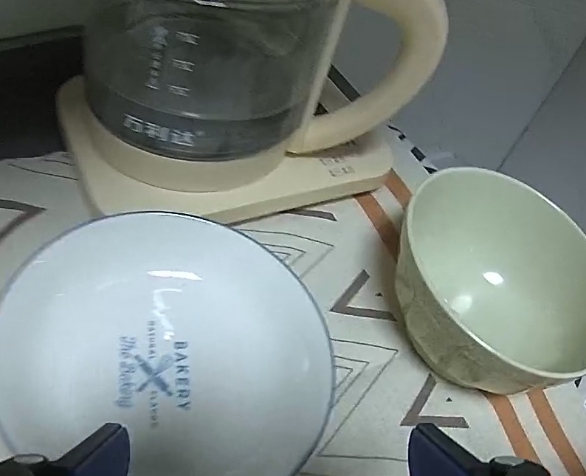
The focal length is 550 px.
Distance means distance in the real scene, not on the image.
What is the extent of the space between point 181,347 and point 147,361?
0.069 feet

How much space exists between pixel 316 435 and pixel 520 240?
0.680 ft

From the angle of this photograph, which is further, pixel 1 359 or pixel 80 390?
pixel 80 390

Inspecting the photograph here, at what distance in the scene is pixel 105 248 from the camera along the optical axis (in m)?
0.295

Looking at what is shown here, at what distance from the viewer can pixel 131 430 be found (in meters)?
0.254

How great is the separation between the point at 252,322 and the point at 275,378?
0.035 meters

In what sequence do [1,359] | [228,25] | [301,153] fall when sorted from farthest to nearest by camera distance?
[301,153] > [228,25] > [1,359]

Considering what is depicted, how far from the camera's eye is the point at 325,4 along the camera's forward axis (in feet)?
0.906

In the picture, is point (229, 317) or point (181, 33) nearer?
point (181, 33)

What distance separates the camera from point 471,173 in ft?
1.135

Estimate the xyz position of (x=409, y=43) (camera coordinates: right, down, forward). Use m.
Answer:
(0.067, -0.113, 0.301)

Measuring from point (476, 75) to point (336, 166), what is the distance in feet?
1.555

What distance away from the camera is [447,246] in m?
0.365

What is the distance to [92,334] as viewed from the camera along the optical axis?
27.9 centimetres

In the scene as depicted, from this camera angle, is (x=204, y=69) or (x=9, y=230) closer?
(x=204, y=69)

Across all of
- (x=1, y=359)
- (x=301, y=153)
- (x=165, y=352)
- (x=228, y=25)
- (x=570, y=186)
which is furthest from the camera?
(x=570, y=186)

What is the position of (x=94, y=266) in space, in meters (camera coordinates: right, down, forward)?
(-0.109, 0.014, 0.290)

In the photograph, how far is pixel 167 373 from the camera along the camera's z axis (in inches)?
11.00

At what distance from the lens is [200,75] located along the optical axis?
0.889ft

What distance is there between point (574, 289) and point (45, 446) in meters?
0.332

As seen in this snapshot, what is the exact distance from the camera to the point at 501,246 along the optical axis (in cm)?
36.7

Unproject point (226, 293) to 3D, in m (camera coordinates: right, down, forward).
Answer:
(-0.038, 0.031, 0.309)

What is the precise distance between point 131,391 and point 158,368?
2.0 cm
